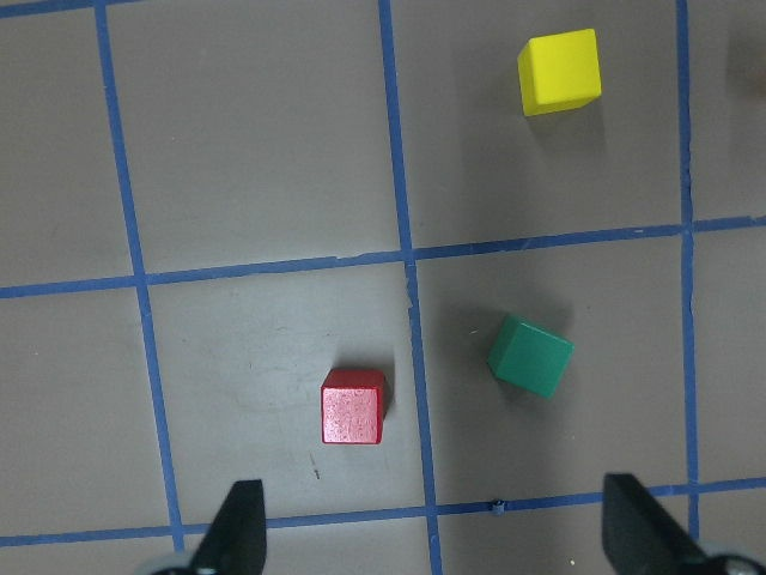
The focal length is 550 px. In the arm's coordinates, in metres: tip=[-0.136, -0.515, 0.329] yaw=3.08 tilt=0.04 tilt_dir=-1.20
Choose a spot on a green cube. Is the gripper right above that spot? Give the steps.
Green cube: pixel (528, 356)
Spot straight below the gripper: (409, 324)
Offset right in the picture ≈ 0.094 m
Offset up in the picture ≈ -0.019 m
Picture right, in the arm's axes = (cos(yaw), sin(yaw)) = (cos(3.08), sin(3.08)) = (-0.998, 0.062)
Picture up, in the arm's axes = (-sin(yaw), cos(yaw)) = (-0.062, -0.998)
Move = offset right × picture right + offset up × picture up = 0.094 × (-0.998, 0.062) + (-0.019) × (-0.062, -0.998) = (-0.093, 0.025) m
Goal = tip + move = (-0.136, -0.515) + (-0.093, 0.025) = (-0.229, -0.490) m
Distance to move = √((-0.093)² + 0.025²) = 0.096 m
Lined up (within 0.02 m)? 0.096 ≥ 0.02, so no
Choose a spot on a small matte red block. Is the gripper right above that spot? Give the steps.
Small matte red block: pixel (352, 392)
Spot straight below the gripper: (409, 324)
Offset right in the picture ≈ -0.047 m
Offset up in the picture ≈ -0.047 m
Picture right, in the arm's axes = (cos(yaw), sin(yaw)) = (cos(3.08), sin(3.08)) = (-0.998, 0.062)
Picture up, in the arm's axes = (-sin(yaw), cos(yaw)) = (-0.062, -0.998)
Move = offset right × picture right + offset up × picture up = -0.047 × (-0.998, 0.062) + (-0.047) × (-0.062, -0.998) = (0.050, 0.044) m
Goal = tip + move = (-0.136, -0.515) + (0.050, 0.044) = (-0.086, -0.471) m
Distance to move = √(0.050² + 0.044²) = 0.067 m
Lined up (within 0.02 m)? 0.067 ≥ 0.02, so no
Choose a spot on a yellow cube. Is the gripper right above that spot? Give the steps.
Yellow cube: pixel (559, 74)
Spot straight below the gripper: (409, 324)
Offset right in the picture ≈ 0.115 m
Offset up in the picture ≈ 0.195 m
Picture right, in the arm's axes = (cos(yaw), sin(yaw)) = (cos(3.08), sin(3.08)) = (-0.998, 0.062)
Picture up, in the arm's axes = (-sin(yaw), cos(yaw)) = (-0.062, -0.998)
Move = offset right × picture right + offset up × picture up = 0.115 × (-0.998, 0.062) + 0.195 × (-0.062, -0.998) = (-0.127, -0.187) m
Goal = tip + move = (-0.136, -0.515) + (-0.127, -0.187) = (-0.263, -0.702) m
Distance to move = √((-0.127)² + (-0.187)²) = 0.226 m
Lined up (within 0.02 m)? 0.226 ≥ 0.02, so no
